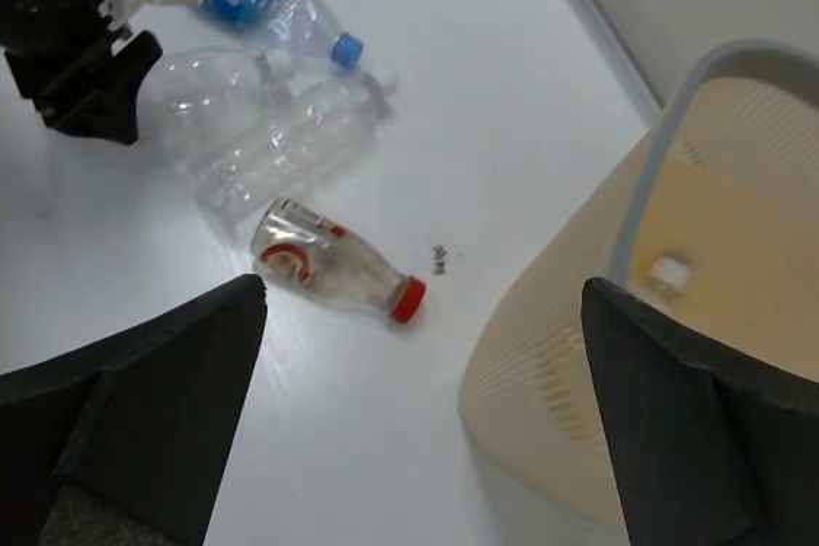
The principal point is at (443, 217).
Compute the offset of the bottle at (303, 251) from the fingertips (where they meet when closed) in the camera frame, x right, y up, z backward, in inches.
(-4.2, -0.3, -12.4)
